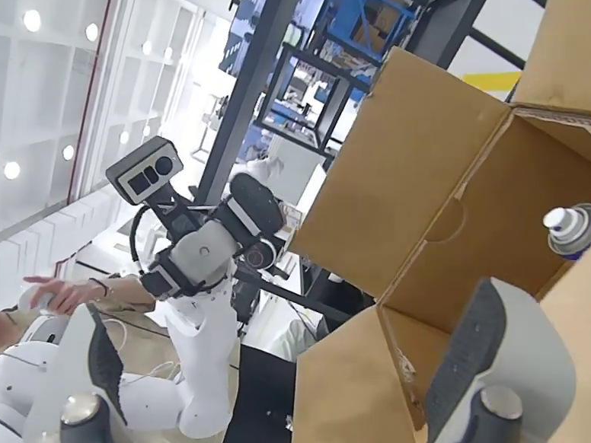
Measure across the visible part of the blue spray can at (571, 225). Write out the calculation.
Physical span: about 4.4 cm
Edges: (552, 249), (590, 204)
Span in pixels = sqrt((590 - 552)^2 + (249 - 204)^2) = 59 px
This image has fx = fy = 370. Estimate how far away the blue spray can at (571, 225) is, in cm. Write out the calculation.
Distance from the camera = focal length * physical span / span in pixels = 370 * 4.4 / 59 = 27.6 cm
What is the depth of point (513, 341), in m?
0.07
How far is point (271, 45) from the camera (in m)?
0.78
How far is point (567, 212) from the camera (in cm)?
27.1
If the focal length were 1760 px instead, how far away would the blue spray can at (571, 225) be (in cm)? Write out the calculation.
Distance from the camera = focal length * physical span / span in pixels = 1760 * 4.4 / 59 = 131.3 cm
